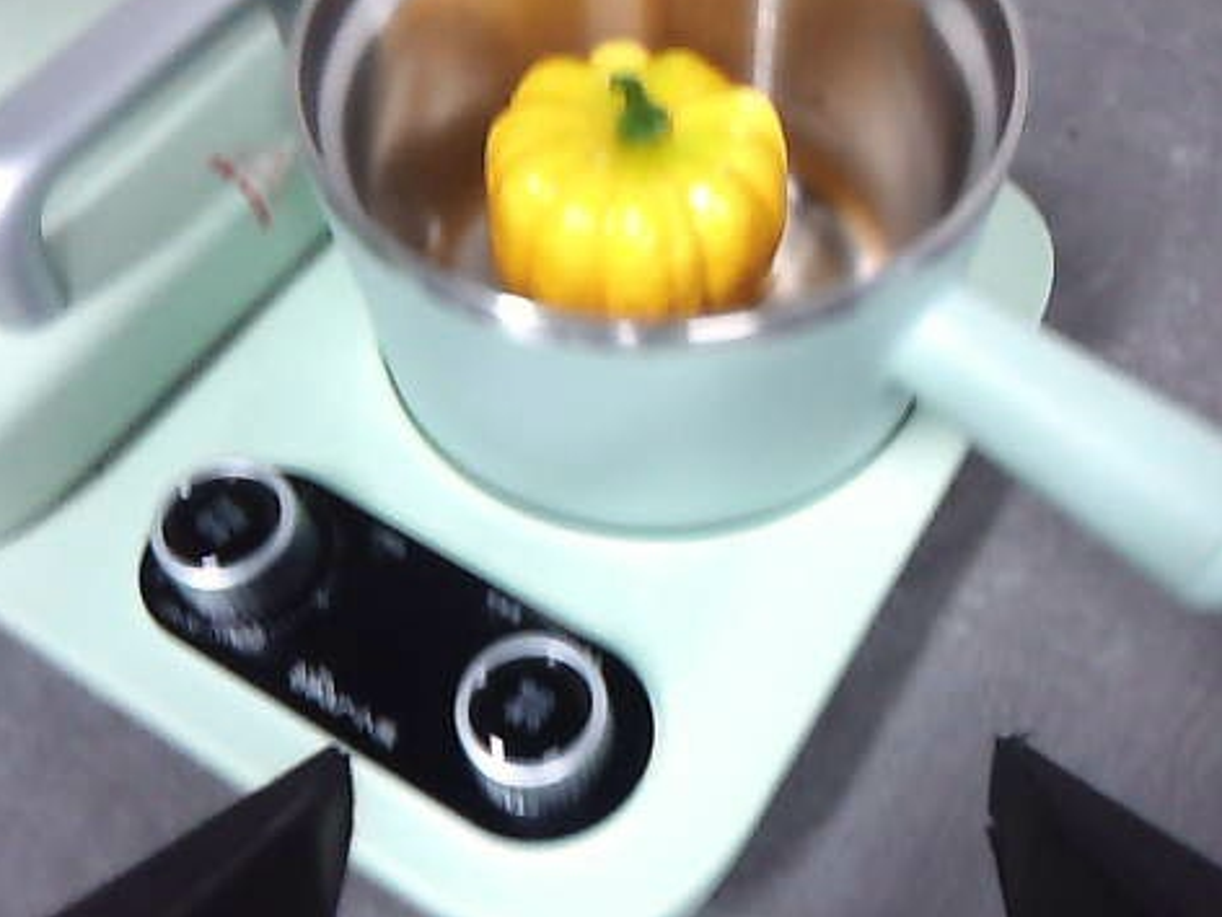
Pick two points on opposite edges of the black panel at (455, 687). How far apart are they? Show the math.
Real size: about 12.5 cm
Opposite edges: (160, 516), (632, 790)
Size in pixels = sqrt((632 - 160)^2 + (790 - 516)^2) = 546 px
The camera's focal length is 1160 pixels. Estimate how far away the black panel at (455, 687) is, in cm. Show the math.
Distance from the camera = focal length * real size / size in pixels = 1160 * 12.5 / 546 = 26.6 cm
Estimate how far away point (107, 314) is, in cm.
28.4
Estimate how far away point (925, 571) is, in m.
0.350
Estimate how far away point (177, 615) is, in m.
0.278
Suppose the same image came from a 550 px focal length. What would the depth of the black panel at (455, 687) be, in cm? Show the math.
Distance from the camera = focal length * real size / size in pixels = 550 * 12.5 / 546 = 12.6 cm
